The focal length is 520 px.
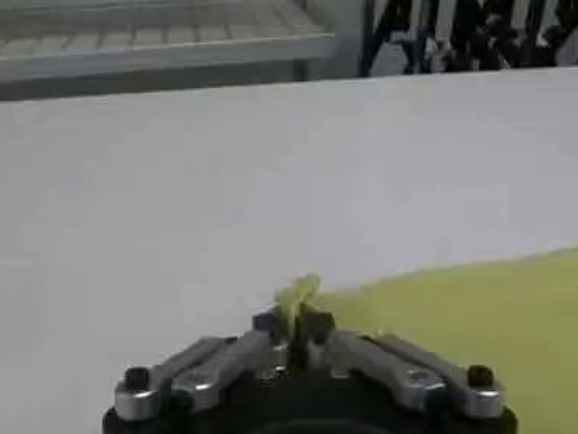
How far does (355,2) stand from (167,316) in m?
0.730

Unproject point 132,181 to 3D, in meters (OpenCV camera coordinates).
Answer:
(-0.103, -0.023, 0.335)

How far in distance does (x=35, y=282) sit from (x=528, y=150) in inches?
13.13

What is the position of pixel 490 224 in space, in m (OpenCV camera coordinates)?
(0.112, 0.004, 0.297)

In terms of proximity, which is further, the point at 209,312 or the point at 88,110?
the point at 88,110

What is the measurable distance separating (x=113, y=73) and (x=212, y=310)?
768mm

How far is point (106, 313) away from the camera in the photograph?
230 millimetres

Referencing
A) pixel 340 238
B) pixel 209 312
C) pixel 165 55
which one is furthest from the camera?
pixel 165 55

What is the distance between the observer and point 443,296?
244 mm

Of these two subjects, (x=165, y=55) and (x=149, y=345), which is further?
(x=165, y=55)

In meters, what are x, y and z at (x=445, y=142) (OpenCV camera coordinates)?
(0.115, -0.056, 0.390)

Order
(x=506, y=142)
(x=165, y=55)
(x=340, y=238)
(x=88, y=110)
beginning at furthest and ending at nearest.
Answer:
(x=165, y=55) → (x=88, y=110) → (x=506, y=142) → (x=340, y=238)

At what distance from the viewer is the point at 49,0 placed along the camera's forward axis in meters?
1.113

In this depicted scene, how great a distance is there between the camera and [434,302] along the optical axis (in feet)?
0.787

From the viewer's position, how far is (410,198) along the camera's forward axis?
0.320 meters

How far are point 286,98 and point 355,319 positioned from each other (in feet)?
0.951

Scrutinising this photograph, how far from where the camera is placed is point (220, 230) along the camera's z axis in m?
0.288

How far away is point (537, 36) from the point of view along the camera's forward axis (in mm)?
1207

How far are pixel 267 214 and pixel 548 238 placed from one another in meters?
0.153

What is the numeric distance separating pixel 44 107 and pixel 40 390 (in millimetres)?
332

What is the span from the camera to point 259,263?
0.863ft

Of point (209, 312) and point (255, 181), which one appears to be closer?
point (209, 312)

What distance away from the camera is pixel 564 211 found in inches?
12.14
